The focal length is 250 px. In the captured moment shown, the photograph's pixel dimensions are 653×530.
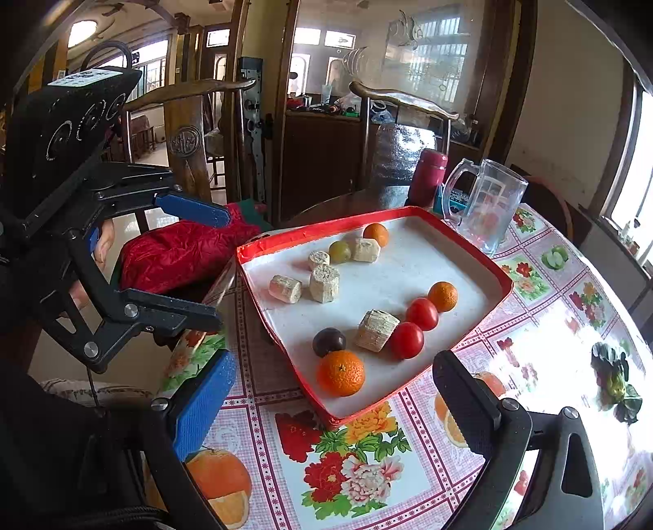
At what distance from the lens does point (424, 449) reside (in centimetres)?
15.4

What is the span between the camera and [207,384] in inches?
3.17

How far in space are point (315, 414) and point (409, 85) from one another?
5.394ft

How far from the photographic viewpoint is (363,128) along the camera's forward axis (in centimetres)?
64.9

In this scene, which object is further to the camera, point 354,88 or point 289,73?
point 289,73

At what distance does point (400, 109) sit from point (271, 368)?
2.684 feet

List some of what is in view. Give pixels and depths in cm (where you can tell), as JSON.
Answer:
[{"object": "red-rimmed tray", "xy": [499, 281], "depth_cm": 29.4}, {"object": "clear glass pitcher", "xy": [488, 204]}, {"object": "red cloth", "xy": [180, 248], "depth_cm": 54.2}, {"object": "dark plum", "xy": [329, 341], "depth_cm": 19.5}]

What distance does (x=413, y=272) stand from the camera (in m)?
0.306

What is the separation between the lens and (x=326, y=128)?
102.3cm

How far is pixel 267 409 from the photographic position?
0.555ft

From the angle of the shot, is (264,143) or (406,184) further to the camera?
(264,143)

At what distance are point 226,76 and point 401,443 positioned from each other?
4.269 feet

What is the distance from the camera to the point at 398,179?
75.1 centimetres

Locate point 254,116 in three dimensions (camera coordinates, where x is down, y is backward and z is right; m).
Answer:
(-0.775, -0.963, -0.371)

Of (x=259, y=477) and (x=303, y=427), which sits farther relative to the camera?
(x=303, y=427)

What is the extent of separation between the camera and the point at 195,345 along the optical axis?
200 millimetres

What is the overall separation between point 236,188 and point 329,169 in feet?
1.549

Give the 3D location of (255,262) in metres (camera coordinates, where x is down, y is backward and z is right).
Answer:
(-0.020, -0.273, -0.087)
